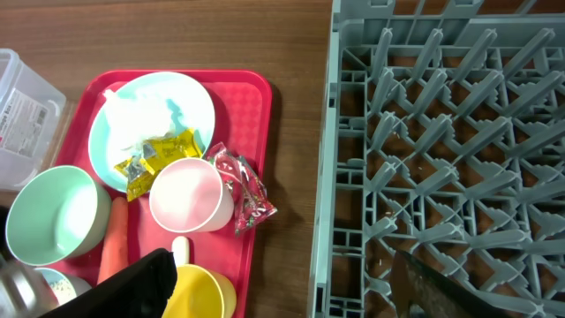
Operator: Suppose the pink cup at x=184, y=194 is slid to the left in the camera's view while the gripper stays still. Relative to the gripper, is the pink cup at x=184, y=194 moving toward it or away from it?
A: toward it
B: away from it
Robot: B
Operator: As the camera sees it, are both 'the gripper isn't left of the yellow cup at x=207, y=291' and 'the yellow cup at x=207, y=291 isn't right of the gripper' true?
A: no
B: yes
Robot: B
